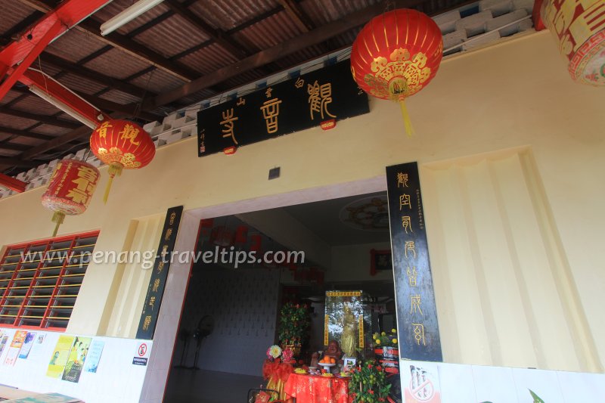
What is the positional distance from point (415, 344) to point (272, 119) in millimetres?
2239

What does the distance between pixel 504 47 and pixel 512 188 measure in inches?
44.2

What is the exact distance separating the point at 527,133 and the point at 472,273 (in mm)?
954

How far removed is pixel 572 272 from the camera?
1.49 m

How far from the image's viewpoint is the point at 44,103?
150 inches

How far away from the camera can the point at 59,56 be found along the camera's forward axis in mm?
3098

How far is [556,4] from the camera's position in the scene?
129cm

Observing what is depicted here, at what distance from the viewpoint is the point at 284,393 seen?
318 centimetres

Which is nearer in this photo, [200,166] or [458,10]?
[458,10]

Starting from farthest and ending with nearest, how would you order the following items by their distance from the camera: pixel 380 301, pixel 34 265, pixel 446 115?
pixel 380 301 → pixel 34 265 → pixel 446 115

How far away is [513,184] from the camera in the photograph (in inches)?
73.3

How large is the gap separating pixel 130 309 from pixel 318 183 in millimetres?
2362

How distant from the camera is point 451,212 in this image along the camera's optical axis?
6.38 ft

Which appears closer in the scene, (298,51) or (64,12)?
(64,12)

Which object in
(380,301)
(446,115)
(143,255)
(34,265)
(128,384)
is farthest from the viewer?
(380,301)

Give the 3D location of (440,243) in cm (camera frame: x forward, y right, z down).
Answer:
(189, 89, 27)

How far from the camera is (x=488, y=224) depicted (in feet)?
6.03

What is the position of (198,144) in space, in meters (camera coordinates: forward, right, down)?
(3.32, -1.17, -0.64)

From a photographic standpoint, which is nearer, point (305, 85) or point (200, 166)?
point (305, 85)

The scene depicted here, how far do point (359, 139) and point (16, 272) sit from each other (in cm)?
536

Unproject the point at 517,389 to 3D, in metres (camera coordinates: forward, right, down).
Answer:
(1.41, 1.03, 0.90)

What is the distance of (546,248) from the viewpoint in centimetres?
166

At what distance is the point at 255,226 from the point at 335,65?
308 cm
